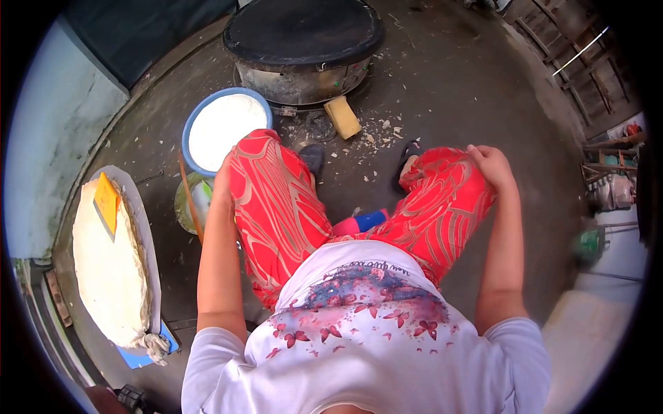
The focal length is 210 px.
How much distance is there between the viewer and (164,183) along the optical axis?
719 mm

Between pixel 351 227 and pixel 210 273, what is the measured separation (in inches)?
14.14

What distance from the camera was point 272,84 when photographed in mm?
642

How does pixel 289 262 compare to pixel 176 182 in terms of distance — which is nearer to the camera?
pixel 289 262

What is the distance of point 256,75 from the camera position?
2.018ft

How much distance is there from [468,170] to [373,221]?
293mm

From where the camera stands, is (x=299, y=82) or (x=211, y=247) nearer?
(x=211, y=247)

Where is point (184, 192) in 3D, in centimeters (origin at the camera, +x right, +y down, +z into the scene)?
(-54.9, -1.0, 66.4)

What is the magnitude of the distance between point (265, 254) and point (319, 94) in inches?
23.93

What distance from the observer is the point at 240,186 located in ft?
1.033

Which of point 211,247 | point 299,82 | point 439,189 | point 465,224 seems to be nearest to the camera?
point 211,247

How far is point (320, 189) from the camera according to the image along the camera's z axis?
77.1 centimetres

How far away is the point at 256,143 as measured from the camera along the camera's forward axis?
319 millimetres

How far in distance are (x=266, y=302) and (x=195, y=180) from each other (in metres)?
0.551

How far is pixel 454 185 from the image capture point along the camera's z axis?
0.372 meters

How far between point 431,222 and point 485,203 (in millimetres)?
122

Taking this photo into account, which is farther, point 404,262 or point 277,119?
point 277,119

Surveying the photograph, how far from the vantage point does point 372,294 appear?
0.247 metres

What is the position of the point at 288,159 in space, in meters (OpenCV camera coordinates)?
(-0.070, -0.060, 0.350)

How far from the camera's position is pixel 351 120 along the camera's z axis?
2.386ft

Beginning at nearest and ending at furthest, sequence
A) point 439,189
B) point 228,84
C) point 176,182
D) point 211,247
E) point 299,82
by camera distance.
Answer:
point 211,247, point 439,189, point 299,82, point 176,182, point 228,84

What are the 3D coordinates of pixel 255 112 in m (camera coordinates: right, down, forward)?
(-0.260, -0.289, 0.664)

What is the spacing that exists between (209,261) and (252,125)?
0.492 meters
